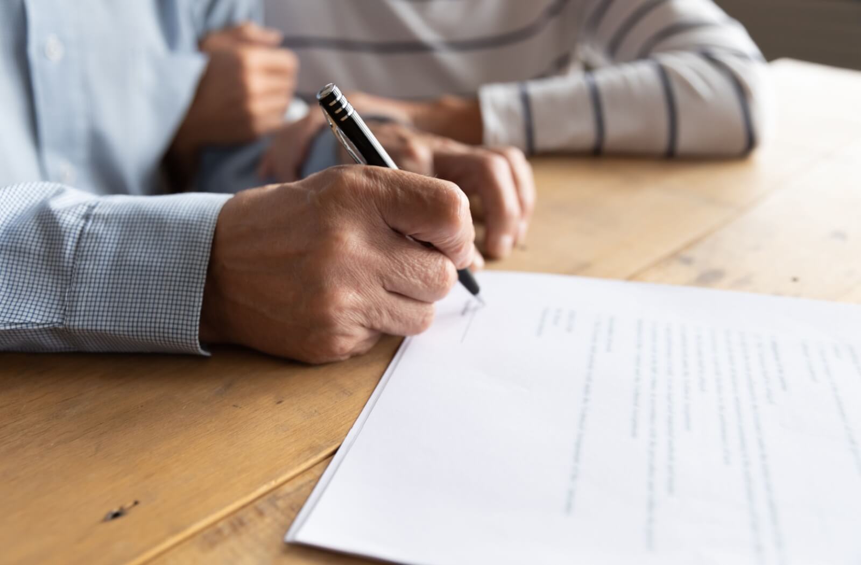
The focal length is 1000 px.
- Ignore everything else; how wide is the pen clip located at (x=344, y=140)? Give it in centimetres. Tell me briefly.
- Maybe 0.3 cm.
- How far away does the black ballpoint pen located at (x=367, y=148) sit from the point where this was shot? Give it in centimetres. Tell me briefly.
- Looks like 47.9 cm.
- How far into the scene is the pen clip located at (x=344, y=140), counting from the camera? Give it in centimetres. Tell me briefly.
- The depth is 48.0 cm.
